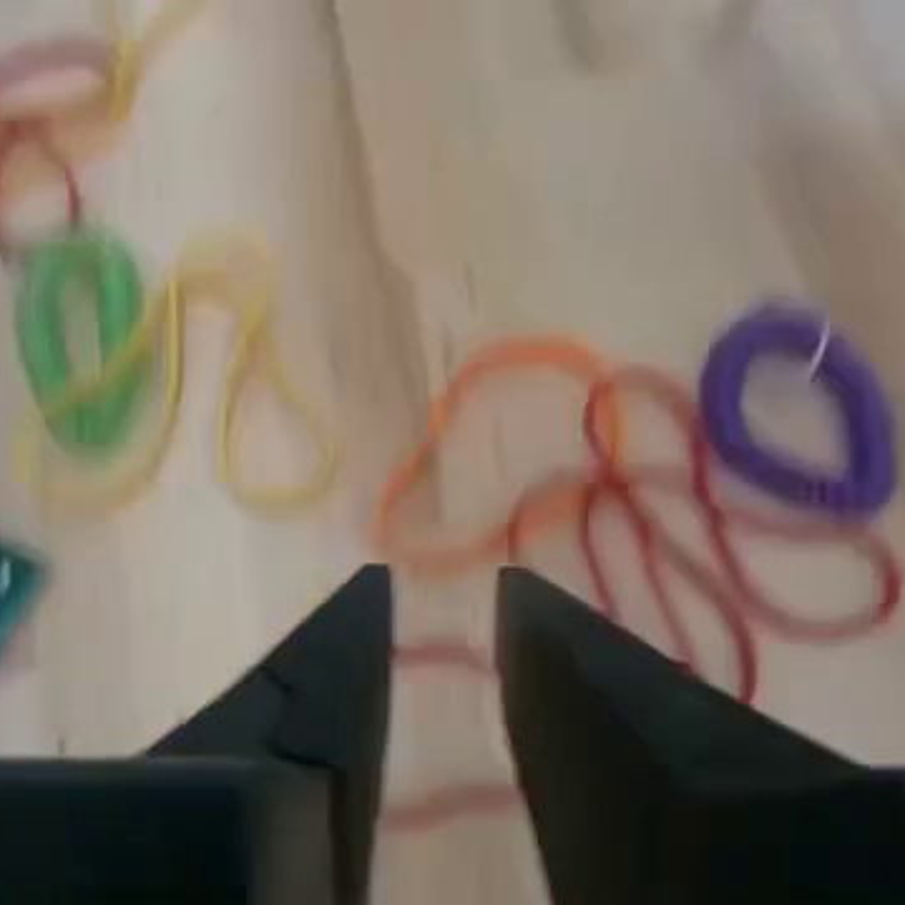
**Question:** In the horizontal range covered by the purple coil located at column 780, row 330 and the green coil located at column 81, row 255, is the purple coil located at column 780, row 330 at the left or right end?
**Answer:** right

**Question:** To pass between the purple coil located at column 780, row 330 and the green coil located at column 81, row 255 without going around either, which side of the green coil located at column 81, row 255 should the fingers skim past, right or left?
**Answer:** right

